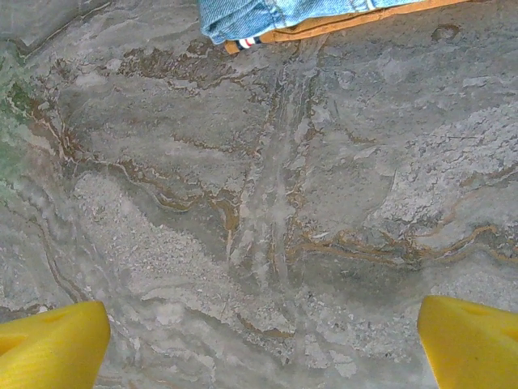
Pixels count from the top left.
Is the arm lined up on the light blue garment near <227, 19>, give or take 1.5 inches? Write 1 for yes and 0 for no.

0

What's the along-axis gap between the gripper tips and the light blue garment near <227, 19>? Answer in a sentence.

The gripper's remaining advance to be level with the light blue garment near <227, 19> is 15.3 centimetres.

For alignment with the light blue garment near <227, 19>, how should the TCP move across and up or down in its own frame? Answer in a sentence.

The sideways and vertical offset from the gripper's axis to the light blue garment near <227, 19> is 2.0 centimetres left and 8.7 centimetres up.

